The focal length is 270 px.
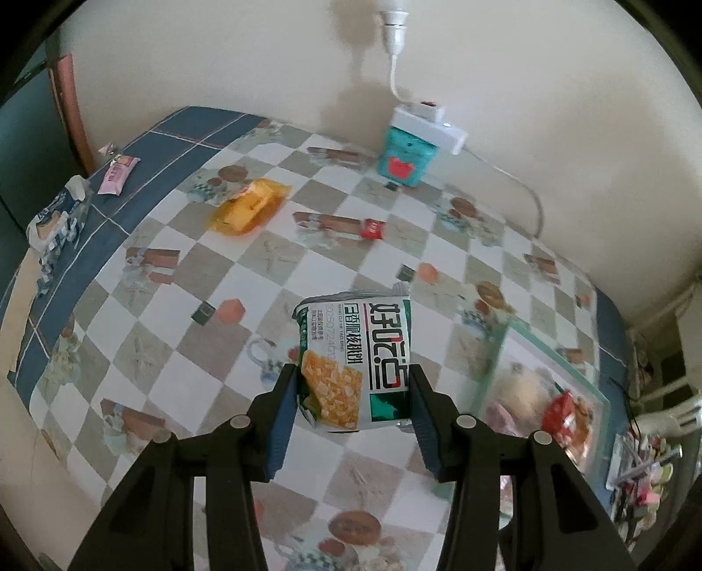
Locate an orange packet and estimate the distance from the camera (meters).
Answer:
[248,207], 0.285 meters

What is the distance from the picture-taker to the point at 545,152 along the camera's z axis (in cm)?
31.1

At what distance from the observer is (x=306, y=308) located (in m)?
0.113

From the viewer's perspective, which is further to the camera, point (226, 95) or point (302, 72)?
point (226, 95)

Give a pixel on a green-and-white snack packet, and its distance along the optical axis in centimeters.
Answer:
[356,356], 11.0 centimeters

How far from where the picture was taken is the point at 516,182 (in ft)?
1.258

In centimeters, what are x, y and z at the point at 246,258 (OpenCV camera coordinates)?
(-12.2, -5.2, 30.0)

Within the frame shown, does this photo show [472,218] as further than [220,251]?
Yes

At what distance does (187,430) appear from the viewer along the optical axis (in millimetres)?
203

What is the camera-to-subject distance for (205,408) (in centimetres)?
21.8

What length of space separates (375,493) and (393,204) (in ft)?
1.245

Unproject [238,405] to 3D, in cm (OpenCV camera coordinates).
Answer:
(-10.6, 9.8, 22.7)

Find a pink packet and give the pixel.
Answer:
[116, 174]

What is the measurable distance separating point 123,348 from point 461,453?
324mm

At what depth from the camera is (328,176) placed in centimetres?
39.2

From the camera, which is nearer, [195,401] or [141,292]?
[195,401]

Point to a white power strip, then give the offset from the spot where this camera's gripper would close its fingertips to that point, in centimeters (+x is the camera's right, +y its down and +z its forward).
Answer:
[432, 121], offset (12.1, -29.8, 18.6)

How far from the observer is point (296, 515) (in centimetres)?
18.8

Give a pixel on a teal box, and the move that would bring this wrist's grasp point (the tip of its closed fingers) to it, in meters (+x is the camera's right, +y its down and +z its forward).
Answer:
(406, 160), offset (0.089, -0.254, 0.243)

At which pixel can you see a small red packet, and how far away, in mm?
(372,229), 336 mm

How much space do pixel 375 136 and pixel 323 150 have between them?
0.101 meters

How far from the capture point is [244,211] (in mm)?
283

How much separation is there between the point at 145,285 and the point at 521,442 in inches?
14.21
